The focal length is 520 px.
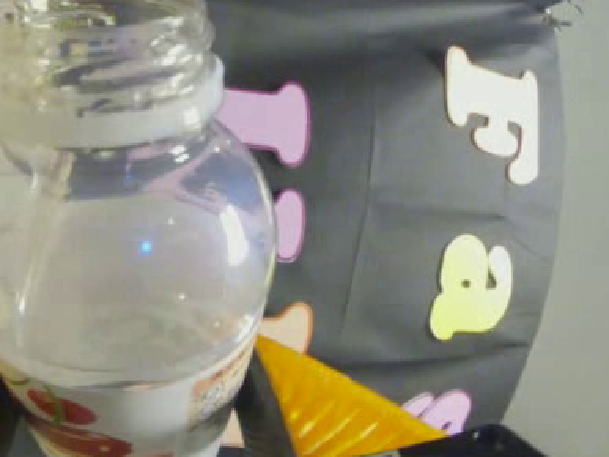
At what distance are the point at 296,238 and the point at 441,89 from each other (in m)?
0.51

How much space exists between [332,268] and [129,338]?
0.86 m

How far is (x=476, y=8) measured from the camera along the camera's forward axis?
1.18 meters

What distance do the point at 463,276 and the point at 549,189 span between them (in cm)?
38.8

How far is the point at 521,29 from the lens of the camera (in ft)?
4.11

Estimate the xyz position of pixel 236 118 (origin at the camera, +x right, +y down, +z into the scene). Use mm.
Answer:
(-116, -219, 885)

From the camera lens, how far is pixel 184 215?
0.08 m

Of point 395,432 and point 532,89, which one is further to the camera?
point 532,89

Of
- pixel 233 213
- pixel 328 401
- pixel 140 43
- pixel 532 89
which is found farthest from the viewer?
pixel 532 89

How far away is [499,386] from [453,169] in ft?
1.97

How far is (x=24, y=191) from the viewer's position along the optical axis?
75mm

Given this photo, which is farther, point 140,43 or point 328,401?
point 328,401

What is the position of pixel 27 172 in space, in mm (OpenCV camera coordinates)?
(-44, -9, 74)

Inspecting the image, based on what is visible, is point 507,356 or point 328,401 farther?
point 507,356

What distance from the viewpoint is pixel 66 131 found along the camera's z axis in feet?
0.23

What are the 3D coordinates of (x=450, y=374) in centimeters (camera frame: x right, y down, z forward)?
(33.8, 36.8, 106.8)

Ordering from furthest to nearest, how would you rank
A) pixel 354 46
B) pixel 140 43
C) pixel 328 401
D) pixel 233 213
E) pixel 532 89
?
1. pixel 532 89
2. pixel 354 46
3. pixel 328 401
4. pixel 233 213
5. pixel 140 43

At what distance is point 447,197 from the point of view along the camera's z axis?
41.96 inches

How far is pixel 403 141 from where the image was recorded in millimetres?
1028

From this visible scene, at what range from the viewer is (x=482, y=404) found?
1.12 metres

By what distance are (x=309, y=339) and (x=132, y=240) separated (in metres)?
0.87

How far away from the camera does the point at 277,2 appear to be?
949mm

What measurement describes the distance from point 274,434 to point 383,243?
89.8cm
